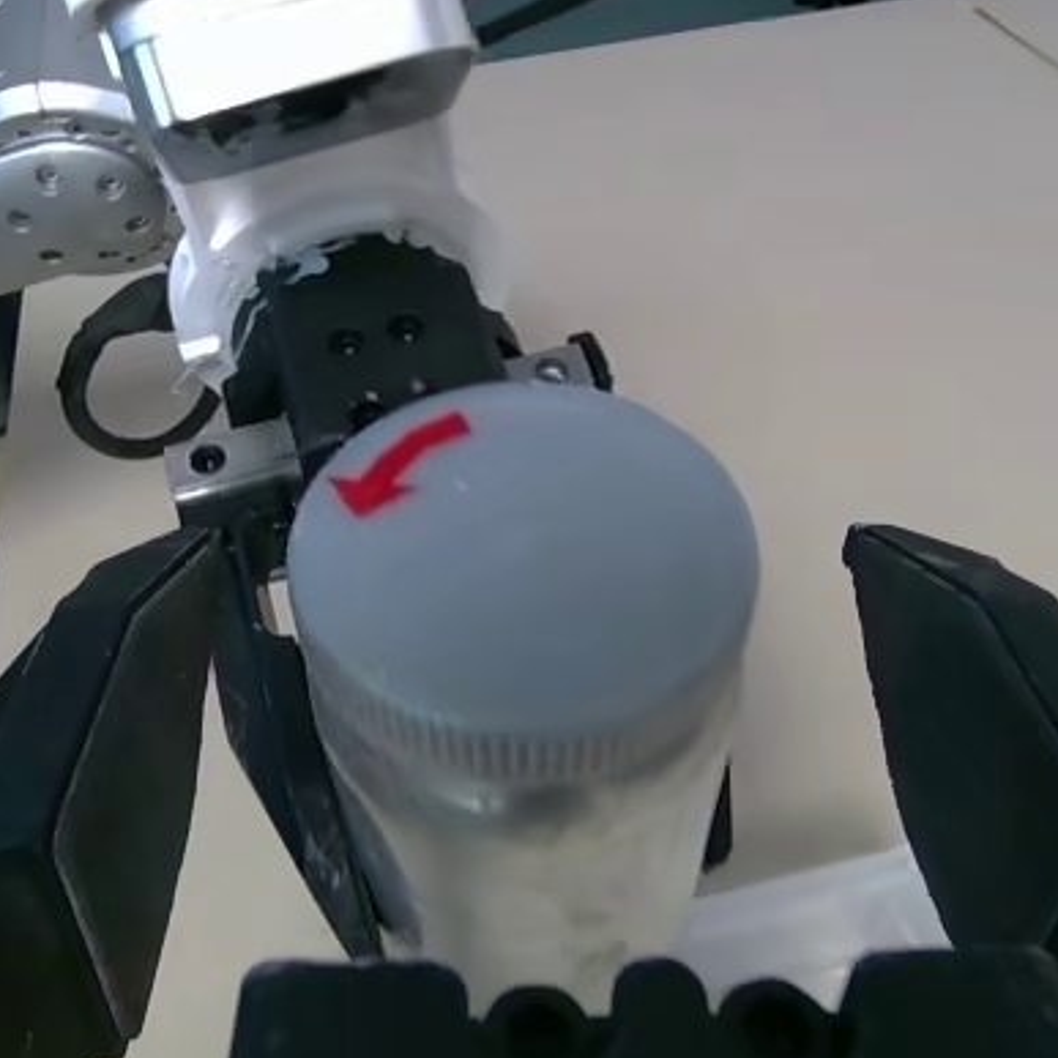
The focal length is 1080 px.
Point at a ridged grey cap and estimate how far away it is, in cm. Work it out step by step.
Location: (529, 570)
Edges: (291, 580), (758, 580)
Apparent size = 758 − 291 = 467 px
True size ≈ 5.3 cm
Depth = focal length × true size / apparent size = 1080 × 5.3 / 467 = 12.3 cm
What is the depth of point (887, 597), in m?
0.113
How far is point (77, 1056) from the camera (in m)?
0.088
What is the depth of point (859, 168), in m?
0.596
